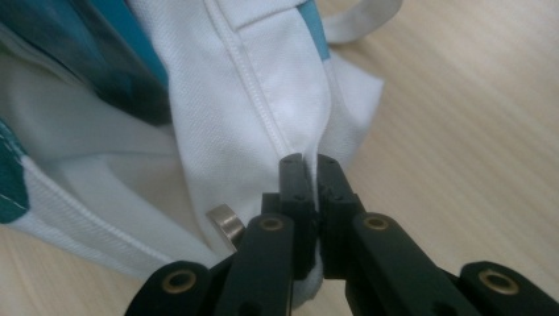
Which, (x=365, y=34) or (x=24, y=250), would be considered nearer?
(x=24, y=250)

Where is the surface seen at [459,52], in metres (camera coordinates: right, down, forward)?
(0.137, -0.080, 0.216)

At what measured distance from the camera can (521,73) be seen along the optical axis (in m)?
0.211

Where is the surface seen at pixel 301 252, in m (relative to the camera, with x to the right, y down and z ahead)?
(0.006, 0.027, 0.081)

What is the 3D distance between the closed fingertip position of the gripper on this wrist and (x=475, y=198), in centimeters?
13.9

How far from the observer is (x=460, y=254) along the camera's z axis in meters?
0.173

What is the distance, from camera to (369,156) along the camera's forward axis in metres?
0.192

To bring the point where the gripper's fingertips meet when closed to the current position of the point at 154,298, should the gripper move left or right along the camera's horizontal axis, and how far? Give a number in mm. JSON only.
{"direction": "left", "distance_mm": 31}

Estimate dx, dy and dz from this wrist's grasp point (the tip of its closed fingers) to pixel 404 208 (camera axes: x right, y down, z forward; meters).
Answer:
(0.070, 0.026, 0.068)

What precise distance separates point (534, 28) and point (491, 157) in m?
0.120

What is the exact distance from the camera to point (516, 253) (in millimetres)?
174

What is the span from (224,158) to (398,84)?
14.4 cm

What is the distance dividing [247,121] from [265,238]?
0.243ft

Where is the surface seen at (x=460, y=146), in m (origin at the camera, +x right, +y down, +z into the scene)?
(0.123, -0.007, 0.193)

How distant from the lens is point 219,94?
0.131m

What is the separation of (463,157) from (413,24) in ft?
0.364

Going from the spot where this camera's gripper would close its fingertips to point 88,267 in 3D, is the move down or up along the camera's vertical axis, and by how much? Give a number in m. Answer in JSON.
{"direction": "down", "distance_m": 0.059}

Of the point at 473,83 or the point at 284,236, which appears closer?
the point at 284,236

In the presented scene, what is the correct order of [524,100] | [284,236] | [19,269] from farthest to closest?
[524,100]
[19,269]
[284,236]

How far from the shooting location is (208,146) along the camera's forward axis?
13.3 centimetres

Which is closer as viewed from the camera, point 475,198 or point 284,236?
point 284,236

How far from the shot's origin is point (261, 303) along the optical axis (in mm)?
49

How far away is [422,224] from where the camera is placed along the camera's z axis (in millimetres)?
178

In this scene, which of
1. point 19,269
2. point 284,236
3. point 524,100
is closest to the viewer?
point 284,236

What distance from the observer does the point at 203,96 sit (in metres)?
0.130

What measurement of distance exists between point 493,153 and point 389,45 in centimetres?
10.6
